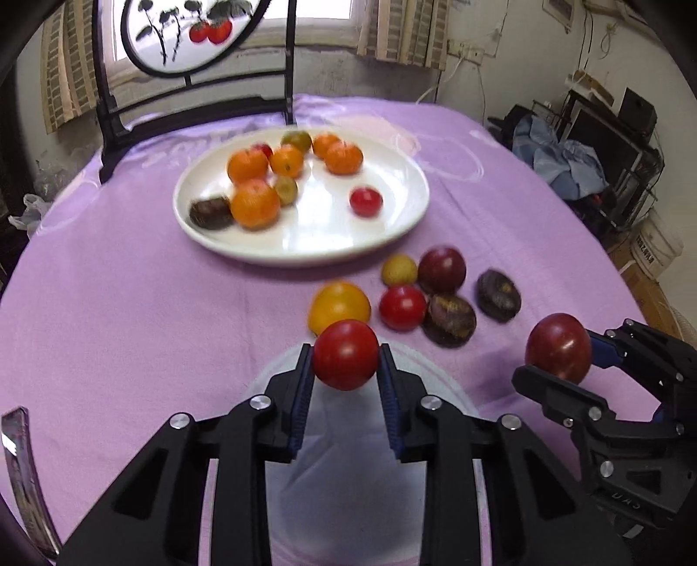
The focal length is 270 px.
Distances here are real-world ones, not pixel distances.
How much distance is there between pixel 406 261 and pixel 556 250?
235 millimetres

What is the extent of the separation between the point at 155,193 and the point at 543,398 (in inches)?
15.96

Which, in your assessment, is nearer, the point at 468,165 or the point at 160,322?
the point at 160,322

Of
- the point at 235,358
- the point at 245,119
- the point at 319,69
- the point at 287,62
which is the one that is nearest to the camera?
the point at 235,358

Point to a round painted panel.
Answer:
(192,35)

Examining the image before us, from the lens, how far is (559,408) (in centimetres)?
8.0

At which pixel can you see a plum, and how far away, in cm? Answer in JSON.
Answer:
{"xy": [441, 269], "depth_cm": 18.5}

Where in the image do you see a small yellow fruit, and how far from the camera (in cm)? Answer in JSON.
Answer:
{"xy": [398, 269], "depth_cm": 19.6}

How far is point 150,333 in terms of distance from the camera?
16.1 cm

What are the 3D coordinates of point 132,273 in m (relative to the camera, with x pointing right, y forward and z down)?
(-0.195, 0.189, -0.012)

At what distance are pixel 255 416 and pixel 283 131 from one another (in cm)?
35.0

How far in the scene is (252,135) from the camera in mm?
296

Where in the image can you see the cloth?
(108, 305)

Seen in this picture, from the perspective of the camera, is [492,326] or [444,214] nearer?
[492,326]

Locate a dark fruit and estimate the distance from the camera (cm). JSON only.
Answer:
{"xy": [210, 212], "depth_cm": 19.8}

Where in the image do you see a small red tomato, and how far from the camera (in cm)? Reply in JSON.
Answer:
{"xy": [344, 353], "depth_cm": 10.5}

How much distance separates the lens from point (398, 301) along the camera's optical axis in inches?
6.81

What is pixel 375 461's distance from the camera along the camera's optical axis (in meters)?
0.131

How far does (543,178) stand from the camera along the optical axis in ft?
2.405

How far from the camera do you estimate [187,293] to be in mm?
185

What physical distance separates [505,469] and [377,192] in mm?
228

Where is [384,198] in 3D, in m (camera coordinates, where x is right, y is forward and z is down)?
(0.042, 0.267, -0.093)

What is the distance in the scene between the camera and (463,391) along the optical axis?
0.160 m
